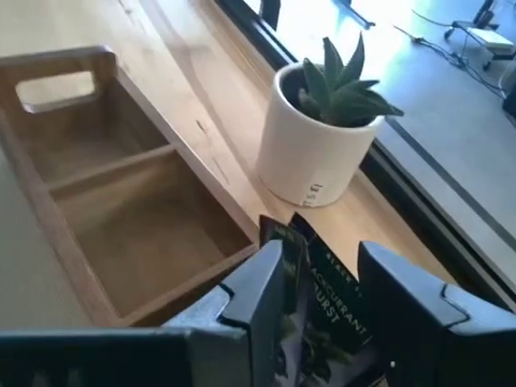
am I lined up on the wooden tray at (x=115, y=219) to within 50 mm
Return a boolean.
false

Using the camera on my hand, how far up or down is the dark purple tea sachet at (x=319, y=296) from where I point?
Moving 25 mm down aligns it.

From the tips of the fingers, how far is it to the succulent at (x=339, y=95)?
About 132 mm straight-line.

